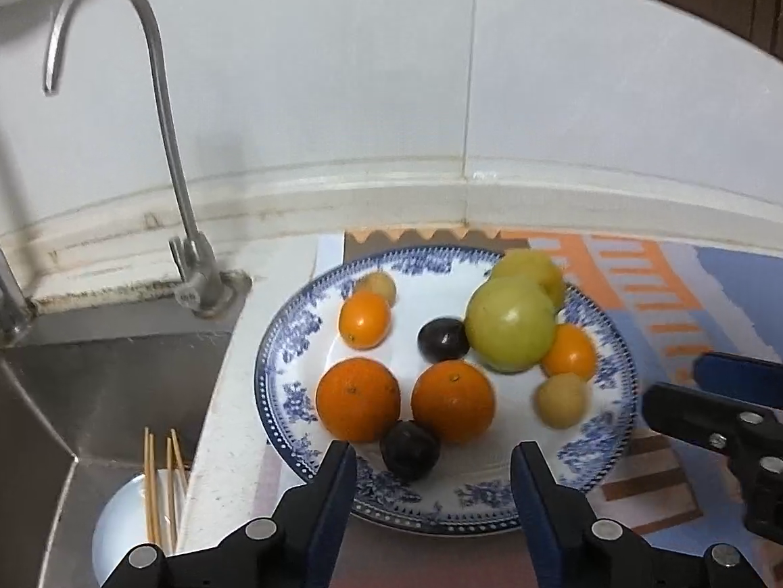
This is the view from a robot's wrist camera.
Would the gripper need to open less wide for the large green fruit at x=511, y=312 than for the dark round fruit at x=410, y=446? no
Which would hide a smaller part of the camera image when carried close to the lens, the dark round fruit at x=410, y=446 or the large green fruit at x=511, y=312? the dark round fruit
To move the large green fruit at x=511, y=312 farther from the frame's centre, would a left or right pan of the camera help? left
